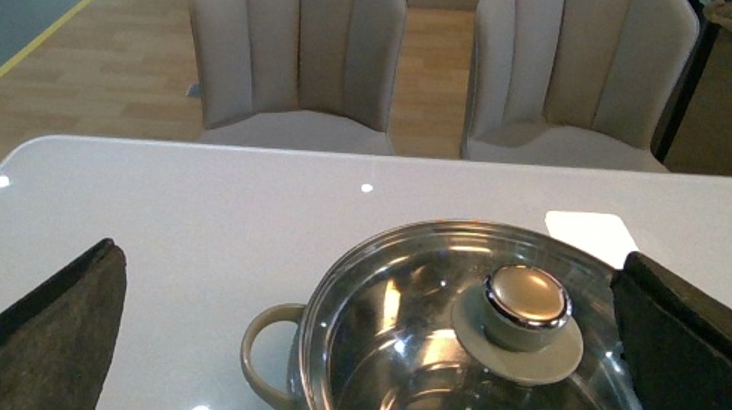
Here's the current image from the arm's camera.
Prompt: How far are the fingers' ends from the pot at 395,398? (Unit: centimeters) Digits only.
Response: 36.5

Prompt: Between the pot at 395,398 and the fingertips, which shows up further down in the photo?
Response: the pot at 395,398

